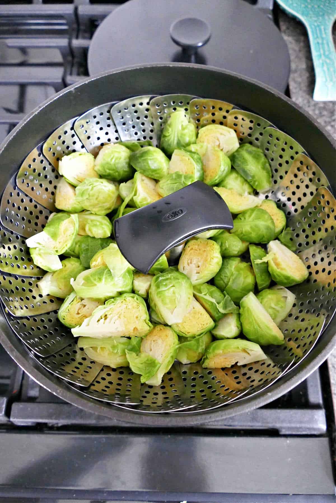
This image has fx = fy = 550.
Camera distance of the quartered brussels sprout seen at (117, 319)? Answer: 33.6 cm
